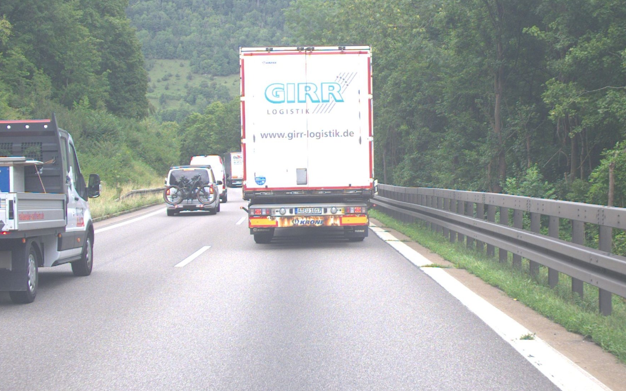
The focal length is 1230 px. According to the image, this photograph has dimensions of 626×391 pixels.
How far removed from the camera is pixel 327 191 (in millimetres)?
23012

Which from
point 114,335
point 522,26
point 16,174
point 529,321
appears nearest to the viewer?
point 114,335

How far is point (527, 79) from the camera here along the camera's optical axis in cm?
4674

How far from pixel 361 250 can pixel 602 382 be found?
15.1 meters

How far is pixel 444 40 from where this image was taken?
51749 millimetres

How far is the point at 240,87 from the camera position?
22.9m

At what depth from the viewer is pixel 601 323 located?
1170 cm

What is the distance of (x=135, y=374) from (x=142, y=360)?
696 mm

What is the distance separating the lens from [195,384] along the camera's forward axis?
898 cm

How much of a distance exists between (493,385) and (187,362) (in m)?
2.59

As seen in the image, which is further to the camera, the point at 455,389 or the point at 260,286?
the point at 260,286

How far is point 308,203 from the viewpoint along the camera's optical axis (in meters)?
26.6

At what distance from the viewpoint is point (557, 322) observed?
1268cm

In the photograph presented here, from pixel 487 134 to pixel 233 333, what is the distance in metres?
37.5

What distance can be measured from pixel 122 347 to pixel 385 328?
2673 mm

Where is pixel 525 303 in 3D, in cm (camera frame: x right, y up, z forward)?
(248, -126, 1428)

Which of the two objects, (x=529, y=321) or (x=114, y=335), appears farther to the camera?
(x=529, y=321)

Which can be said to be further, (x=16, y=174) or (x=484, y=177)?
(x=484, y=177)

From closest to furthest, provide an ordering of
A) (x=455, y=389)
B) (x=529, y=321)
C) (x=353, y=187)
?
(x=455, y=389) → (x=529, y=321) → (x=353, y=187)

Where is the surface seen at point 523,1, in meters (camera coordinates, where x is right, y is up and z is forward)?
(6.36, 5.83, 37.00)

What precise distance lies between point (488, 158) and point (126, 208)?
1465 centimetres

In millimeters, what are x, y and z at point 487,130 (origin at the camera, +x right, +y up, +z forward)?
(6860, 2542, 48128)

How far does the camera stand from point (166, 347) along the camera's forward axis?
10.9 m
